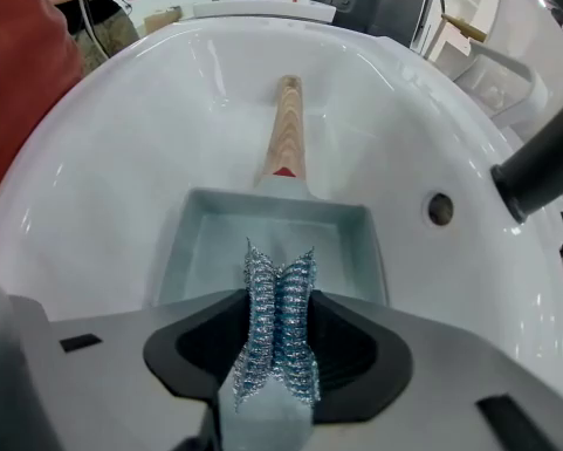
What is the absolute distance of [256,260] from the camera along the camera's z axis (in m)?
0.106

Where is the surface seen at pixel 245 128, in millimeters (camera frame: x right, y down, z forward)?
(-46, -121, 199)

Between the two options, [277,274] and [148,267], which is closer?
[277,274]

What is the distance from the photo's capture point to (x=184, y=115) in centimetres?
16.9

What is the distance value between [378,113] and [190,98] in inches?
8.52

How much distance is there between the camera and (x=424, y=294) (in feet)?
0.313

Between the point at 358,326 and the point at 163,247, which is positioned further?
the point at 163,247

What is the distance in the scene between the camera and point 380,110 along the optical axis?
139 mm

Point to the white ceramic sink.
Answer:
[108, 144]

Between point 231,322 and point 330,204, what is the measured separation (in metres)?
0.121

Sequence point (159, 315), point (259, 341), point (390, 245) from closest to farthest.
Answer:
point (159, 315), point (259, 341), point (390, 245)

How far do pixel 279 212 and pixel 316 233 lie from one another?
0.137ft

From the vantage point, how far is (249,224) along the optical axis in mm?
166

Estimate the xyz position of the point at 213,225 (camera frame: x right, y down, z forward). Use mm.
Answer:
(-65, 1, 163)

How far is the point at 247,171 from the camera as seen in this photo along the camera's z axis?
0.183 meters

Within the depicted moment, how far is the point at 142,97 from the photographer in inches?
4.85

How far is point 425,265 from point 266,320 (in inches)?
4.19

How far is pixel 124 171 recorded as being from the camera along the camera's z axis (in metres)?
0.124

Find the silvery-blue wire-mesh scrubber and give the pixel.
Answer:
(280, 343)
